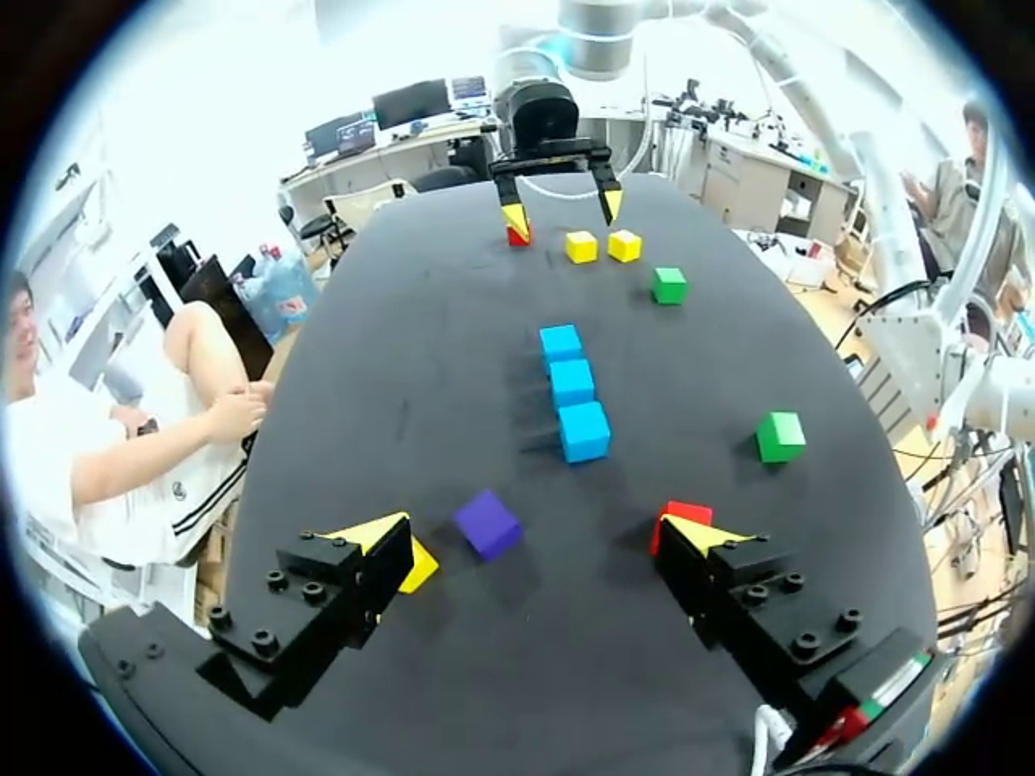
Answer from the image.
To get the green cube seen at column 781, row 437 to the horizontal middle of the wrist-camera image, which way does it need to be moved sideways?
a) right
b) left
b)
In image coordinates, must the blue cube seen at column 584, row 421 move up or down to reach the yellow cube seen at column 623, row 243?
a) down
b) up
b)
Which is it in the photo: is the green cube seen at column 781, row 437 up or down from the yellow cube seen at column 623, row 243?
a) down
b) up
a)
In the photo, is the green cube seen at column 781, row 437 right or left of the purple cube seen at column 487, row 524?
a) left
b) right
b)
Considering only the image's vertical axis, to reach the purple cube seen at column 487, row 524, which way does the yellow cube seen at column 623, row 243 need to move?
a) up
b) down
b)
